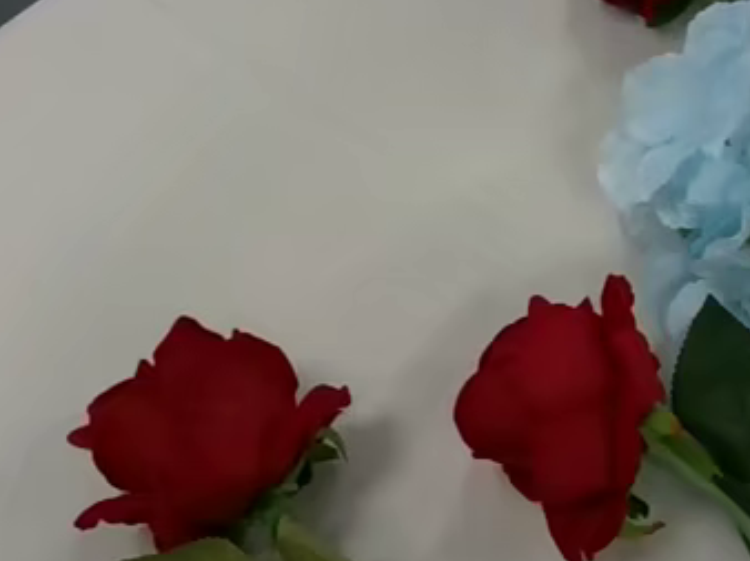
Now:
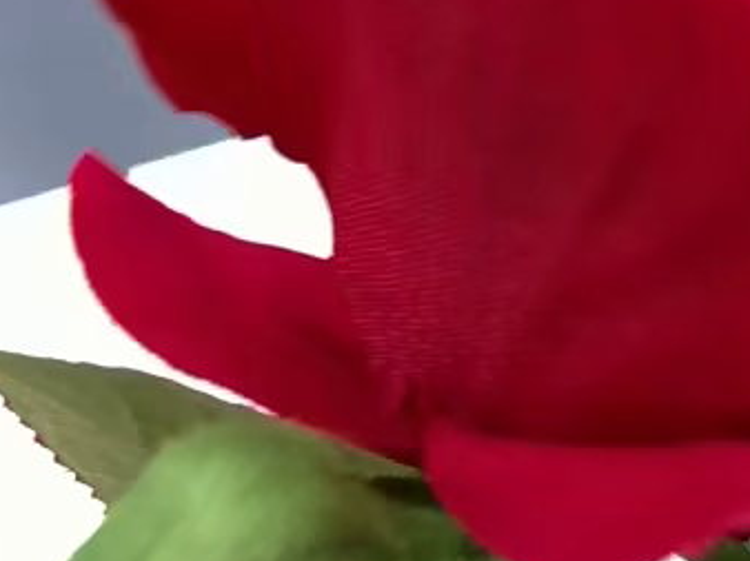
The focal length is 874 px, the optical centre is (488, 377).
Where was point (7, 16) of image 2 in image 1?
out of view
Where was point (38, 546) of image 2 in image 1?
out of view
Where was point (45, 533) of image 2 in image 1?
out of view
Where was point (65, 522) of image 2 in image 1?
out of view
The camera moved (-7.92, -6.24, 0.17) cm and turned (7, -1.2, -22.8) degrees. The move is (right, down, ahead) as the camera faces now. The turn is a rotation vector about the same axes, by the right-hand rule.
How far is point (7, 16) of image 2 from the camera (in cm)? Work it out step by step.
Match in image 1: out of view, so can't triangulate
Depth: about 43.4 cm
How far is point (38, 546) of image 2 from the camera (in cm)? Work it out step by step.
Match in image 1: out of view, so can't triangulate
Depth: about 31.9 cm
